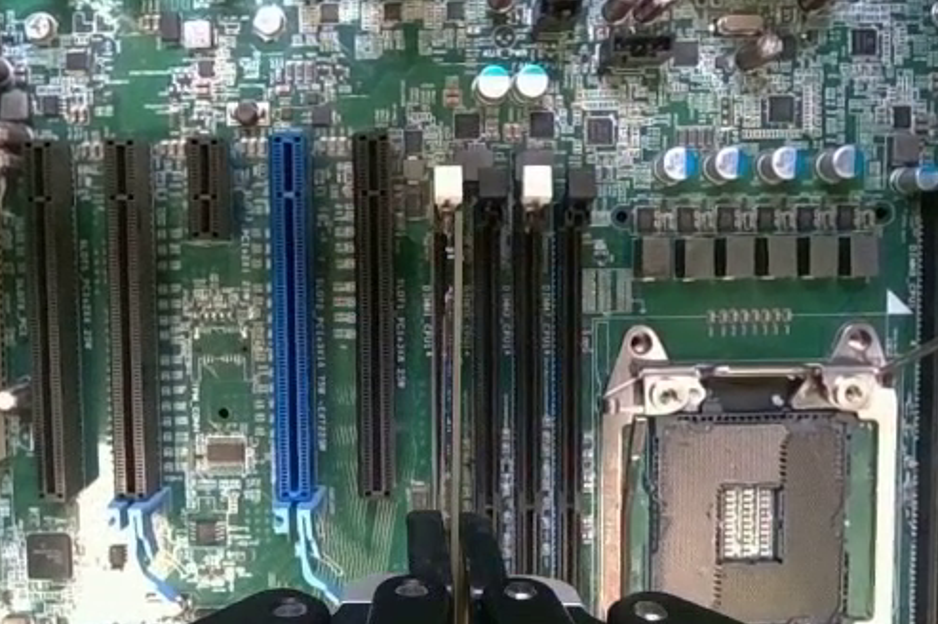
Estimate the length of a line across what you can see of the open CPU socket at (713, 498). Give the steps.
Physical span ~ 7.6 cm
Opposite edges: (600, 498), (897, 498)
Span in pixels = 897 - 600 = 297 px
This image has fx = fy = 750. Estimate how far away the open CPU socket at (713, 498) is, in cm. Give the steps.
Depth = focal length * physical span / span in pixels = 750 * 7.6 / 297 = 19.2 cm
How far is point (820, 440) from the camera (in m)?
0.189
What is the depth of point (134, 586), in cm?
19.5
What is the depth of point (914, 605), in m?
0.193
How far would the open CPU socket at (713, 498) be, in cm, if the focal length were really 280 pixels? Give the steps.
Depth = focal length * physical span / span in pixels = 280 * 7.6 / 297 = 7.2 cm
